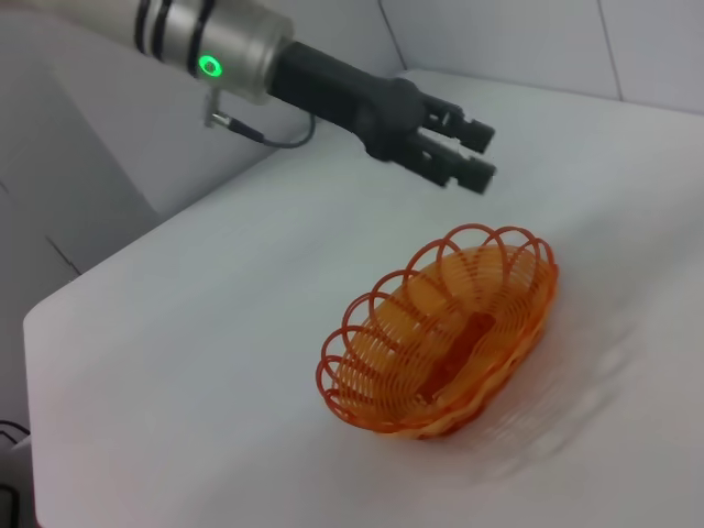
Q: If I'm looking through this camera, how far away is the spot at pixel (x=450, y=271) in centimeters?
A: 45.1 cm.
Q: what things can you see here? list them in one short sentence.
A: there's an orange woven basket, a black and silver robot gripper, a cable and a white table.
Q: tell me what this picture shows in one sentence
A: a robot arm with a black gripper reaches over a white table where an empty-looking orange woven basket sits.
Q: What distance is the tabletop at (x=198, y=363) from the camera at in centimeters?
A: 56.1 cm.
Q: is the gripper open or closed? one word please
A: open
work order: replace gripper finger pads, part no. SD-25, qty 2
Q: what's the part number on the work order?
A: it's SD-25
